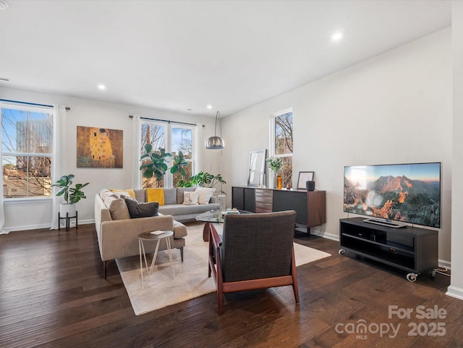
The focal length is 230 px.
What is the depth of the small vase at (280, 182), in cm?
499.6
